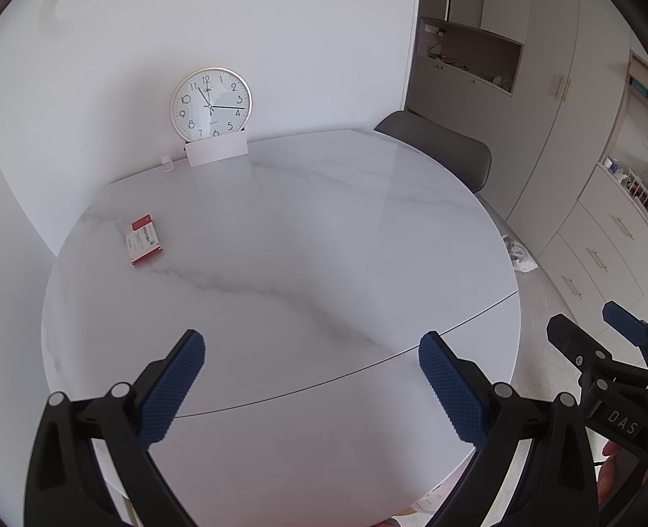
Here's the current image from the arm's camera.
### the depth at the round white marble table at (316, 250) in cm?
52.1 cm.

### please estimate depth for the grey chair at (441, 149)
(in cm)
82.6 cm.

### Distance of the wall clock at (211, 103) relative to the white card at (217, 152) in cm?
15.6 cm.

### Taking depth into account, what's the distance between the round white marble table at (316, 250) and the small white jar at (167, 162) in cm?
56.9 cm.

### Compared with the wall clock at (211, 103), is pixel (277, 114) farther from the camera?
Yes.

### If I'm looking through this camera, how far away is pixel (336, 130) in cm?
89.7 cm.

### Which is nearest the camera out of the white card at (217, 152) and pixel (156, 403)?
Pixel (156, 403).

